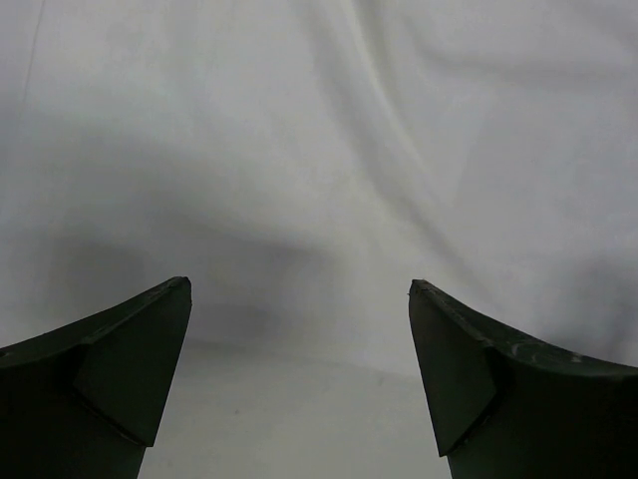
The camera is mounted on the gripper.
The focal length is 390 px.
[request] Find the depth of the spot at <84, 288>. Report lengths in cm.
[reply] 19.4 cm.
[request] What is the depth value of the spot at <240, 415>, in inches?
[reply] 9.6 in.
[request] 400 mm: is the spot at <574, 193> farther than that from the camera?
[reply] No.
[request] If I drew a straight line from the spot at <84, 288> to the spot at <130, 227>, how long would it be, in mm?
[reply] 39 mm.
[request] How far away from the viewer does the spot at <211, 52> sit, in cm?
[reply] 18.0 cm.
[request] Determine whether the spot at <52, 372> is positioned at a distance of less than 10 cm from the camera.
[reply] Yes.
